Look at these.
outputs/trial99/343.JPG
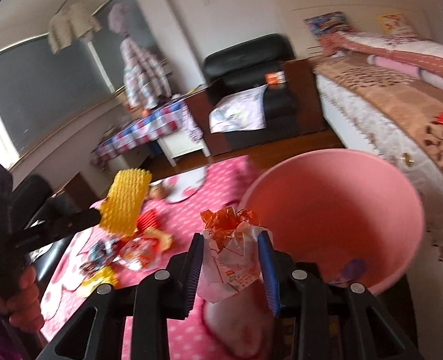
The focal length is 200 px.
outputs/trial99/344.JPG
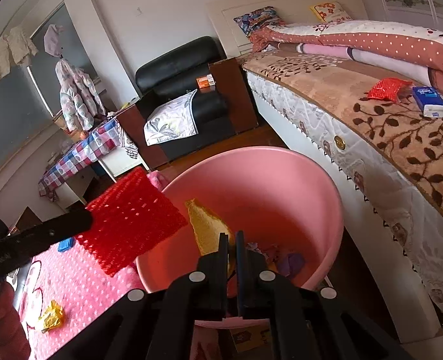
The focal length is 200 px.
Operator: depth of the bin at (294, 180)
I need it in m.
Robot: 0.242
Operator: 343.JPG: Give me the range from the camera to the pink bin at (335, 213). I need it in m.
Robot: 0.311
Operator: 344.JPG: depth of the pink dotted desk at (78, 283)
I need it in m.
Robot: 0.240
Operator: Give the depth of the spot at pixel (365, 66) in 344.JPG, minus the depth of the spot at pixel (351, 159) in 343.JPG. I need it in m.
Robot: 0.150
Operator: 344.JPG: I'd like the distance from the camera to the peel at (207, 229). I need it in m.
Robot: 0.139
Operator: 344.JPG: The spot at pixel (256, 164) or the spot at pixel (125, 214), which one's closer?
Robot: spot at pixel (125, 214)
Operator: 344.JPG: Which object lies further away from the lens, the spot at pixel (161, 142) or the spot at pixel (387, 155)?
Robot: spot at pixel (161, 142)
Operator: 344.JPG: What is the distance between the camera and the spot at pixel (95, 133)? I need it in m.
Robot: 1.295
